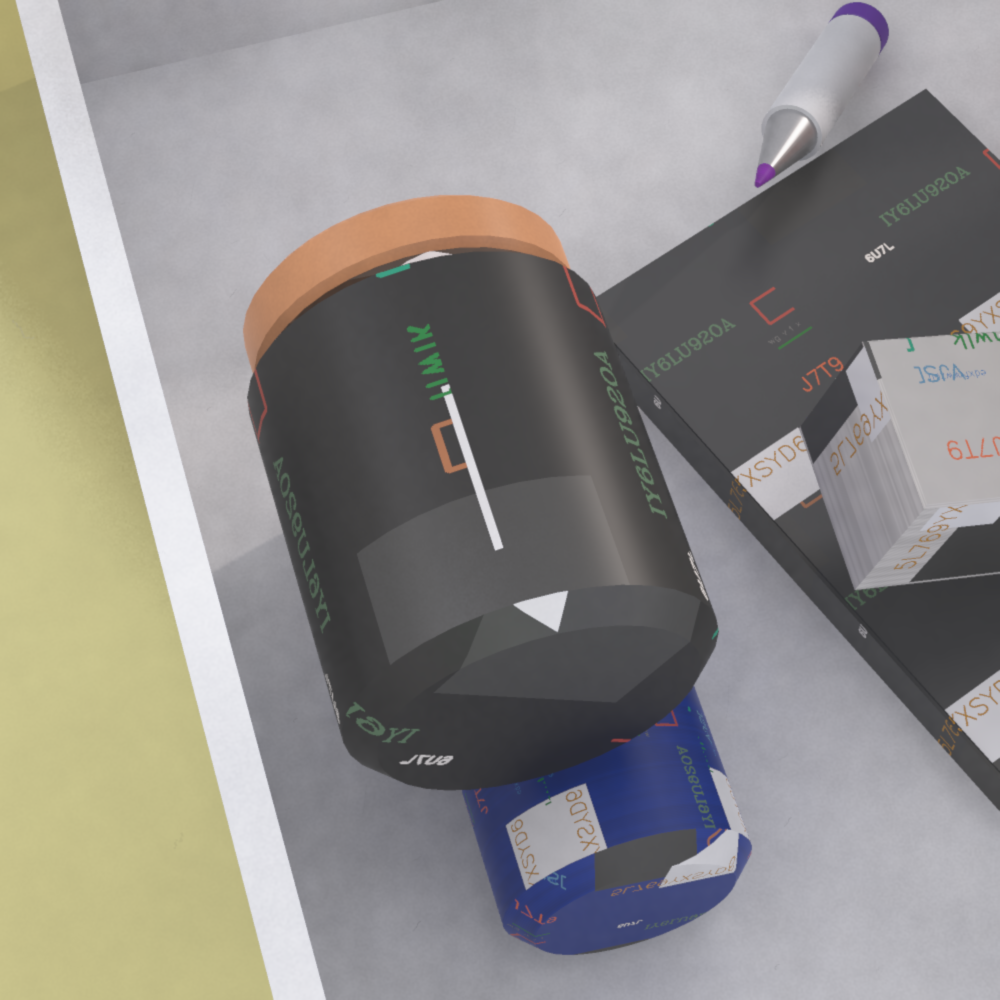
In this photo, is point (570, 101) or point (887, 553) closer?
point (887, 553)

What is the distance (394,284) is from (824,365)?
0.177 metres

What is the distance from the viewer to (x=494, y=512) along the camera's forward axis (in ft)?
1.702

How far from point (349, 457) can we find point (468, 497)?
0.100ft

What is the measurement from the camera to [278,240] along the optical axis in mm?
724

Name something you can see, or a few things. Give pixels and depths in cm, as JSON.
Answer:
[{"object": "marker", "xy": [820, 88], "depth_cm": 70.7}]

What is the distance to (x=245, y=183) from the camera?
73.3 cm

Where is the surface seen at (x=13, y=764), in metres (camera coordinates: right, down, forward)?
(-0.124, 0.067, 0.651)

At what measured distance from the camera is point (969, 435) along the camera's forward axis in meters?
0.590

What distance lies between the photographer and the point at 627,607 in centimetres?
51.7

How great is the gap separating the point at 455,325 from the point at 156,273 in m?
0.200

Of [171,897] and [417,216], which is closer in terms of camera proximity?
[417,216]

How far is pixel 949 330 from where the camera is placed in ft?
2.266

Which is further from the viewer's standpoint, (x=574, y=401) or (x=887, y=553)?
(x=887, y=553)

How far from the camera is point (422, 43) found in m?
0.757

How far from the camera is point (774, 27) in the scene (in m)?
0.760

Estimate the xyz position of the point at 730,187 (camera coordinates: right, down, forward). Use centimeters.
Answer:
(6.6, -9.0, 73.2)

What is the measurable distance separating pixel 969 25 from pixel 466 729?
0.326m
